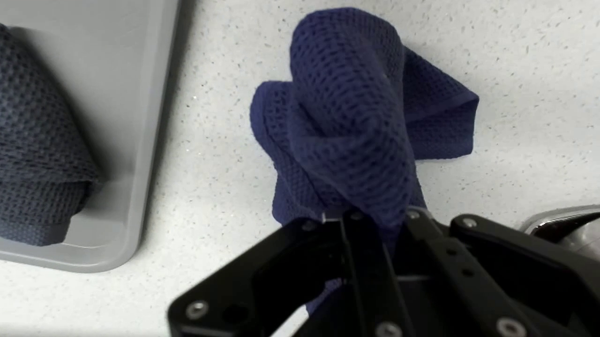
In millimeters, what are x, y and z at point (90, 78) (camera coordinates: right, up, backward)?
(-153, 62, -245)

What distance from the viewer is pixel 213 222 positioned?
0.328 meters

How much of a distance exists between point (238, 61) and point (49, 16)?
122mm

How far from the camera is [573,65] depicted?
26.2cm

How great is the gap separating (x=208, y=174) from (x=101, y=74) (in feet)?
0.360

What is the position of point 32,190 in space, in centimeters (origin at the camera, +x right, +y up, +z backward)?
(-18.7, -1.8, -23.6)

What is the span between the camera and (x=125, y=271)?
1.164ft

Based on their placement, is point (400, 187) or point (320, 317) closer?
point (320, 317)

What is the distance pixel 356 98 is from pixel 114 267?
31.4 cm

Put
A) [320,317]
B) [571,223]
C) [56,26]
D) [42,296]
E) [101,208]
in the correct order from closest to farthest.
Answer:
1. [320,317]
2. [56,26]
3. [101,208]
4. [571,223]
5. [42,296]

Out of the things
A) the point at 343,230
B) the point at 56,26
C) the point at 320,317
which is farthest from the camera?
the point at 56,26

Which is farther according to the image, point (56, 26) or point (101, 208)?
point (101, 208)

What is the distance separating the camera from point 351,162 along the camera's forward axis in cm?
11.8

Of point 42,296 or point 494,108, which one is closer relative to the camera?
point 494,108

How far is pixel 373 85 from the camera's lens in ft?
0.392

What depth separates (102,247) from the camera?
1.084 feet

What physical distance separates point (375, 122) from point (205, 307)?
7.5 centimetres

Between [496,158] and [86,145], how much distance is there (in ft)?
1.138

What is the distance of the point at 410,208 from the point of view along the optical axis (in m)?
0.133

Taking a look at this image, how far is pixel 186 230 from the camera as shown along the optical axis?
33.1cm

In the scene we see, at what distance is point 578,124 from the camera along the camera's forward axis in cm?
29.0

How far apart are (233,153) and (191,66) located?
3.05 inches

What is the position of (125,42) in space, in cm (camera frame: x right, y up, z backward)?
(-12.1, 8.3, -23.4)
